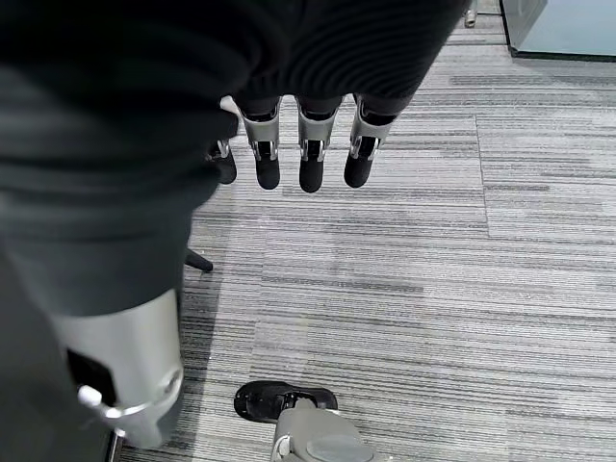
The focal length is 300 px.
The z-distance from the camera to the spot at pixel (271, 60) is 6.5 centimeters.
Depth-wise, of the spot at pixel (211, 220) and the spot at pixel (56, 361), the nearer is the spot at pixel (56, 361).
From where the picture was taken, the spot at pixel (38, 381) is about 26.2 centimeters away.
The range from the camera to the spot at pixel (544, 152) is 65.0 centimeters.
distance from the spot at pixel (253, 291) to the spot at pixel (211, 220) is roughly 18.8 centimeters
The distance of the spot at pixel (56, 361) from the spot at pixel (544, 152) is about 89.4 centimeters.
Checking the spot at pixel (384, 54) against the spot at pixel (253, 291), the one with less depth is the spot at pixel (384, 54).
